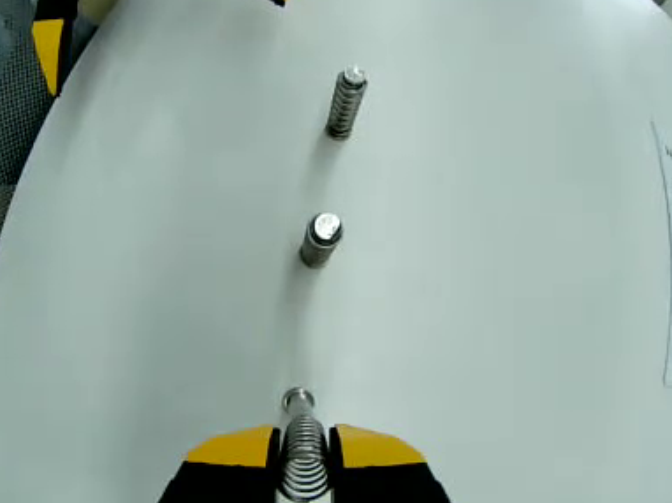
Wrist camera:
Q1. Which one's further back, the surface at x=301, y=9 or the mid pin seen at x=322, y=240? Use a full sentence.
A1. Between the surface at x=301, y=9 and the mid pin seen at x=322, y=240, the greater distance from the camera belongs to the surface at x=301, y=9.

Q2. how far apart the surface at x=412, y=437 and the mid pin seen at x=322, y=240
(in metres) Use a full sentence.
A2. The distance of the surface at x=412, y=437 from the mid pin seen at x=322, y=240 is about 0.132 m.

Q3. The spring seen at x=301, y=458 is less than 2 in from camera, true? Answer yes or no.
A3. No

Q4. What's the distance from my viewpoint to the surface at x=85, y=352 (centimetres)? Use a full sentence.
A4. The range from the camera to the surface at x=85, y=352 is 17.6 cm.

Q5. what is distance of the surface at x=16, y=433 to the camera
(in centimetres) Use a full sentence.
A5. Along the camera's viewing axis, the surface at x=16, y=433 is 15.4 cm out.

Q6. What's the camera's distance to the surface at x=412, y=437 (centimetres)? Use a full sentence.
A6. Along the camera's viewing axis, the surface at x=412, y=437 is 19.6 cm out.

